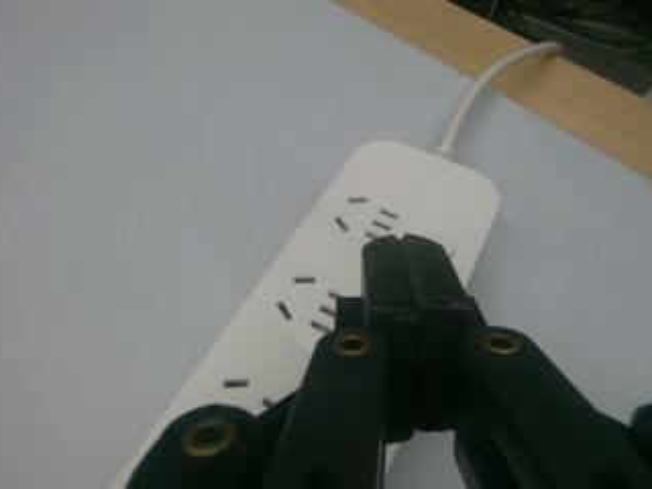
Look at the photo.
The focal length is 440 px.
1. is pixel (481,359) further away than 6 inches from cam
no
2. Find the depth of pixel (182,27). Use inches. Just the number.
12.2
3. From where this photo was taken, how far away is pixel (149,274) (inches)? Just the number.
7.9
